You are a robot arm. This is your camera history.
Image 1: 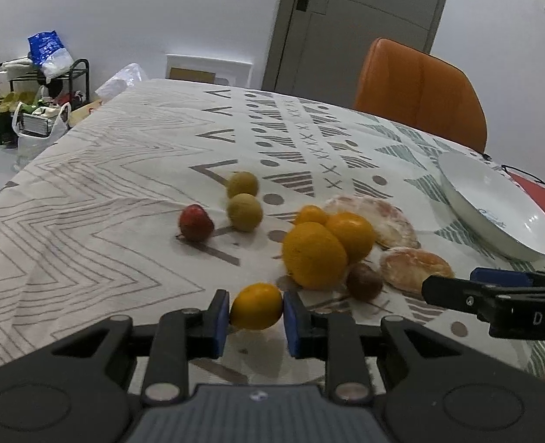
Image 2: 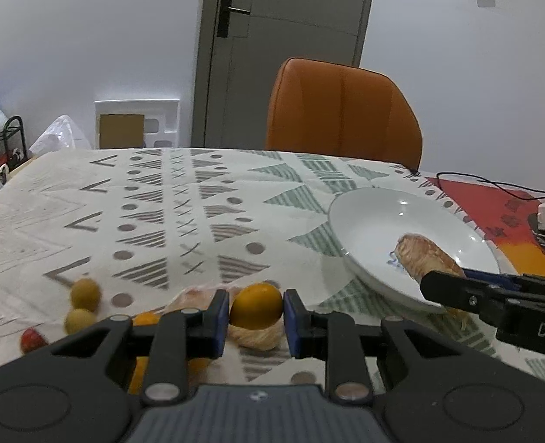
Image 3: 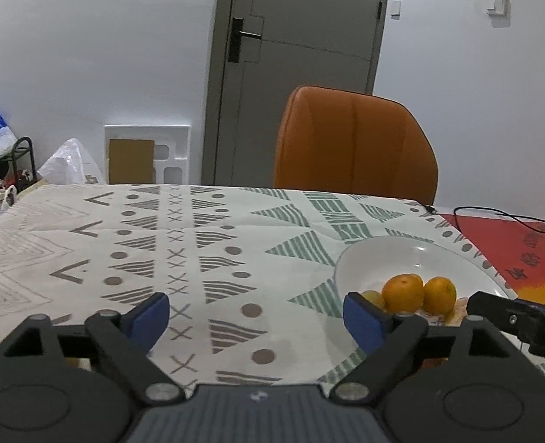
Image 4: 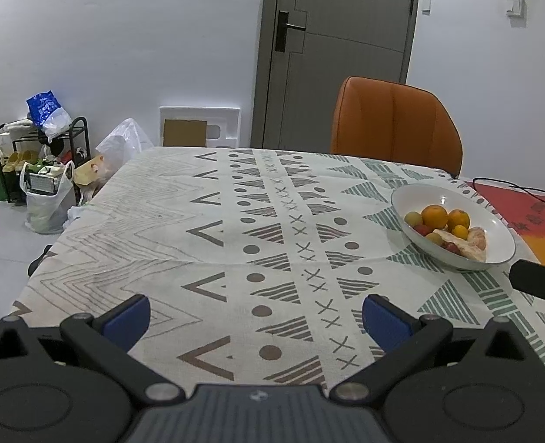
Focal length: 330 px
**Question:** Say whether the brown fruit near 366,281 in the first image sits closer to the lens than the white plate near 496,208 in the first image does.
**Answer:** yes

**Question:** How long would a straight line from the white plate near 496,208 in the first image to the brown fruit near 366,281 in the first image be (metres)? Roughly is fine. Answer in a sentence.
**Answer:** The direct distance between the white plate near 496,208 in the first image and the brown fruit near 366,281 in the first image works out to 0.31 m.

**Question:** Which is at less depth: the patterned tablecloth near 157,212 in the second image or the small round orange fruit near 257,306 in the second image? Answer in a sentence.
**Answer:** Of the patterned tablecloth near 157,212 in the second image and the small round orange fruit near 257,306 in the second image, nearest the camera position is the small round orange fruit.

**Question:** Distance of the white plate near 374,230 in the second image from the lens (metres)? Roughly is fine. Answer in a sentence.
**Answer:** The white plate near 374,230 in the second image lies at roughly 0.37 m from the camera.

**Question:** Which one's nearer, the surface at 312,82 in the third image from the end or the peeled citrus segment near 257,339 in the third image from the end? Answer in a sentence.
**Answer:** Of the surface at 312,82 in the third image from the end and the peeled citrus segment near 257,339 in the third image from the end, nearest the camera position is the peeled citrus segment near 257,339 in the third image from the end.

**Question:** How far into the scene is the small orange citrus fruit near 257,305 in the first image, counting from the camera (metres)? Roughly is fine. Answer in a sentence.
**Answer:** The picture puts the small orange citrus fruit near 257,305 in the first image at a depth of 0.13 m.

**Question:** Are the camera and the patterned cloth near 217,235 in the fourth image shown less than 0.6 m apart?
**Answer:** yes

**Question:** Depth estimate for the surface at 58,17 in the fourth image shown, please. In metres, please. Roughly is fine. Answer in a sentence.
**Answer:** Looking through the camera, the surface at 58,17 in the fourth image shown is about 1.27 m away.

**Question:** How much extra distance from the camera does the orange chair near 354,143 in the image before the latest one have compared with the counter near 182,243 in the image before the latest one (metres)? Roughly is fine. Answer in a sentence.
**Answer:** The extra depth of the orange chair near 354,143 in the image before the latest one over the counter near 182,243 in the image before the latest one is 0.45 m.

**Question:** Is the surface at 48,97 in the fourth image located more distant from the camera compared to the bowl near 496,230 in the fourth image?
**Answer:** yes

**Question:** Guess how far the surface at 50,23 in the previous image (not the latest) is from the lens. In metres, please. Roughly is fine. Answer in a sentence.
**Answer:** Looking through the camera, the surface at 50,23 in the previous image (not the latest) is about 1.12 m away.

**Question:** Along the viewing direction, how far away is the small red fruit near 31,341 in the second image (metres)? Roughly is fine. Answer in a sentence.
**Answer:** The depth of the small red fruit near 31,341 in the second image is 0.16 m.

